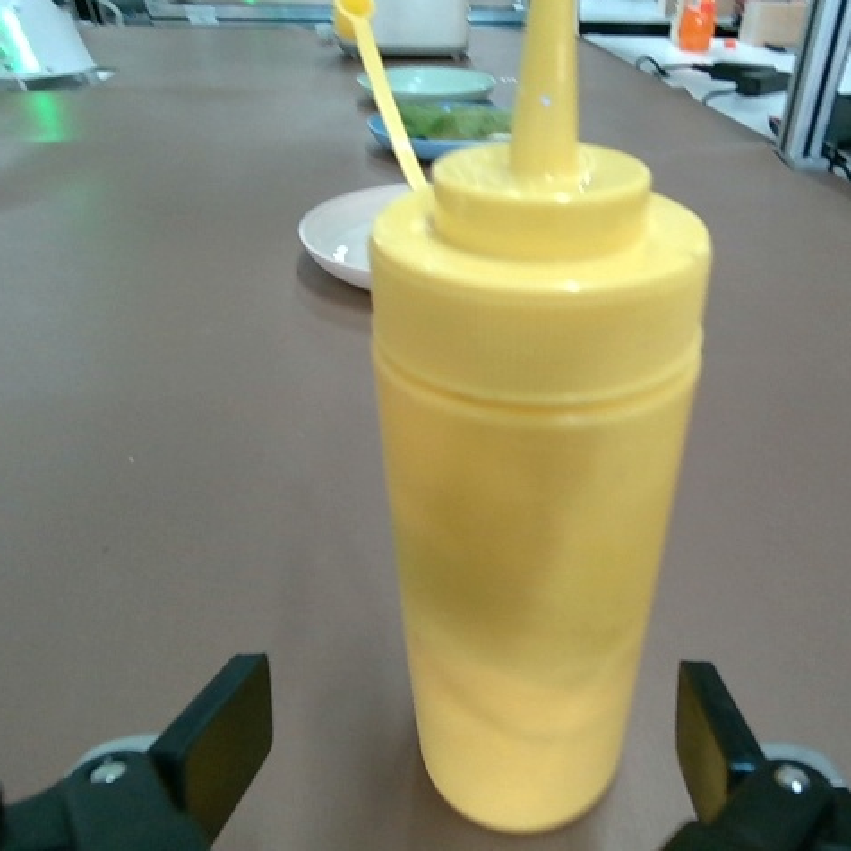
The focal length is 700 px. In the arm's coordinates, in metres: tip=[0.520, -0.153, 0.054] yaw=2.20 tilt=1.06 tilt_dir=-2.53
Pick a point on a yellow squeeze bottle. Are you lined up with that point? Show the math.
Yellow squeeze bottle: pixel (540, 477)
Spot straight below the gripper: (480, 676)
Gap right in the image ≈ 0.012 m
Gap up in the image ≈ -0.009 m (as if seen from straight overhead; perspective puts the point's pixel above the landing spot)
Image right, in the arm's axes = (cos(yaw), sin(yaw)) = (cos(2.20), sin(2.20)) = (-0.589, 0.808)
Image up, in the arm's axes = (-sin(yaw), cos(yaw)) = (-0.808, -0.589)
Move = gap right × image right + gap up × image up = 0.012 × (-0.589, 0.808) + (-0.009) × (-0.808, -0.589) = (0.000, 0.015) m
Goal = tip + move = (0.520, -0.153) + (0.000, 0.015) = (0.520, -0.138) m
Distance to move = √(0.000² + 0.015²) = 0.015 m
Lined up (within 0.02 m)? 0.015 < 0.02, so yes
